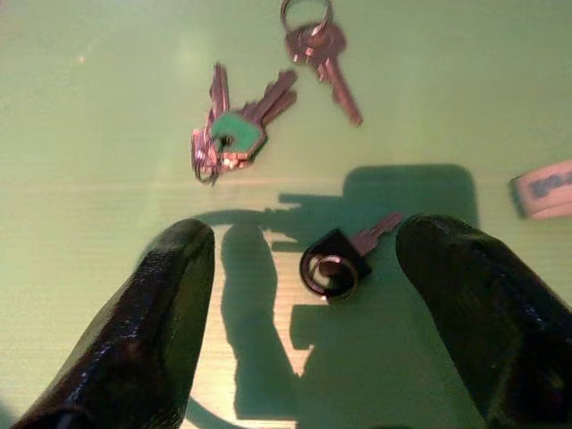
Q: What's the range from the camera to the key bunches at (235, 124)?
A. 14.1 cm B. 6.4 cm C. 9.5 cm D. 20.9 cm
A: A. 14.1 cm
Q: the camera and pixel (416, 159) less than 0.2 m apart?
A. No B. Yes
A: B. Yes
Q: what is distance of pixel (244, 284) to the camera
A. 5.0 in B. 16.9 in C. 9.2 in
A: A. 5.0 in
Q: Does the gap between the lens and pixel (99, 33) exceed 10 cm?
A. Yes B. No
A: A. Yes
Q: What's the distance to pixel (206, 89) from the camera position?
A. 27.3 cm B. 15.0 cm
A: B. 15.0 cm
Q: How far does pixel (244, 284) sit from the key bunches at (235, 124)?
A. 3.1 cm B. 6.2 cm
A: B. 6.2 cm
